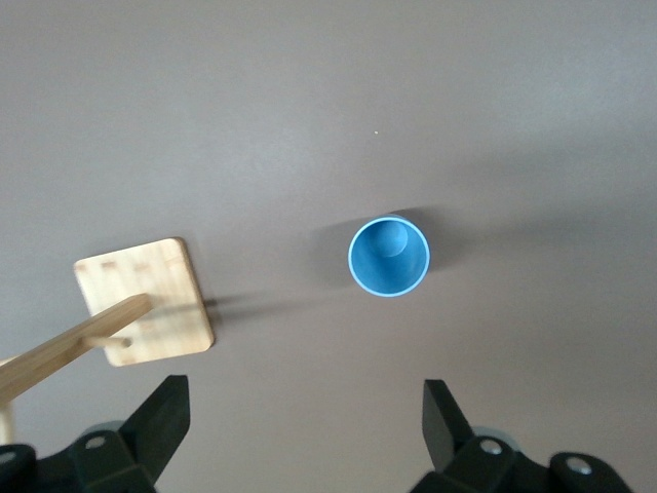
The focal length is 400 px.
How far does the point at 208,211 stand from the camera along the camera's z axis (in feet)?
1.667

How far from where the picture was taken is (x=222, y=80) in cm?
47.1

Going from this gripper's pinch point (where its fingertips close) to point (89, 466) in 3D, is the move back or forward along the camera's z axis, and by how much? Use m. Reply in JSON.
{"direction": "back", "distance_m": 0.070}

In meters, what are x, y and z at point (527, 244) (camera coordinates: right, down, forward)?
(0.232, -0.007, 0.471)

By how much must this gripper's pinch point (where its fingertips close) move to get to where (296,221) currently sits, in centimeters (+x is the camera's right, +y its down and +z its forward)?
(-3.4, -9.9, 33.4)

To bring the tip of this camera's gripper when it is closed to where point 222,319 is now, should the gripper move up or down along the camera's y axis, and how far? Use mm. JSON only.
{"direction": "down", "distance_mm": 31}

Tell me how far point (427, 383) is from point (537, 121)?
404 mm

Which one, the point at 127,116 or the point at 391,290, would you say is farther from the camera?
the point at 127,116

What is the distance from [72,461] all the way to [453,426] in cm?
10.2

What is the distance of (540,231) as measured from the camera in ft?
1.527

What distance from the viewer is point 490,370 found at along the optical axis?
1.673ft

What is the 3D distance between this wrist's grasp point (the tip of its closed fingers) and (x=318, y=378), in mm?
393

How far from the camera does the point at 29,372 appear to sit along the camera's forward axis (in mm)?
347

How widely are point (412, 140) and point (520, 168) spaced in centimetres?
12.8

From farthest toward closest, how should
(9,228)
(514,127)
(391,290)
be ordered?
(9,228)
(514,127)
(391,290)

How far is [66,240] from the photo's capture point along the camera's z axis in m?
0.541

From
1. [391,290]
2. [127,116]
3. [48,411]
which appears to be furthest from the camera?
[48,411]

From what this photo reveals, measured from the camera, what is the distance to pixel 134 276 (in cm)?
53.0

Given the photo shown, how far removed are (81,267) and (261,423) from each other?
0.330 metres

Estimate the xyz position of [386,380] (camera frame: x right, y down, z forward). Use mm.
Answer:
(73, 173, 530)

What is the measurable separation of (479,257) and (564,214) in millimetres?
106

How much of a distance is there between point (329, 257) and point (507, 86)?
0.924ft

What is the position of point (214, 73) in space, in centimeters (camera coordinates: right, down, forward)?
(-14.0, -21.1, 47.0)

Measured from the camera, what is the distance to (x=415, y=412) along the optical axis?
0.535m

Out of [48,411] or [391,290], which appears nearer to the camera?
[391,290]

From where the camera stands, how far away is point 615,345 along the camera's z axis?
0.484 metres
